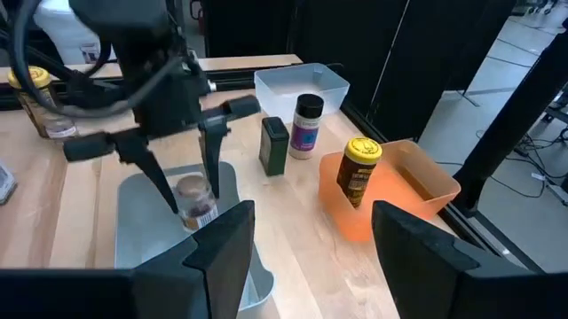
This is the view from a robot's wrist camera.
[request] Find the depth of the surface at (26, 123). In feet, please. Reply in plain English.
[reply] The surface at (26, 123) is at a depth of 1.7 ft.
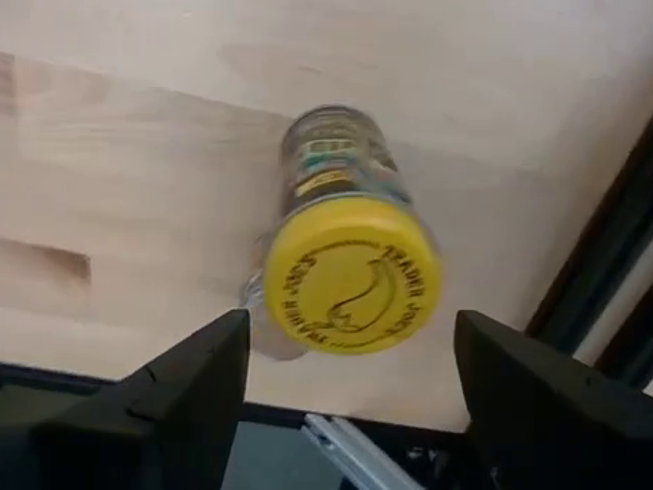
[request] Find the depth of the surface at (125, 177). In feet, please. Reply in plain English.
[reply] The surface at (125, 177) is at a depth of 0.7 ft.
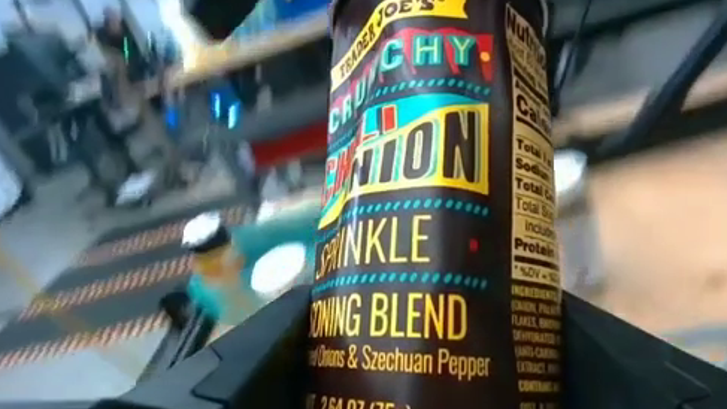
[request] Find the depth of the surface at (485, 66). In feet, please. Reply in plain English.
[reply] The surface at (485, 66) is at a depth of 0.3 ft.
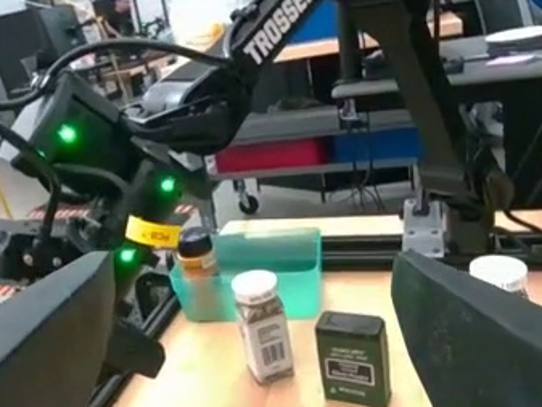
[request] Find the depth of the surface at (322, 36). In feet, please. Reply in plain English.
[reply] The surface at (322, 36) is at a depth of 7.1 ft.
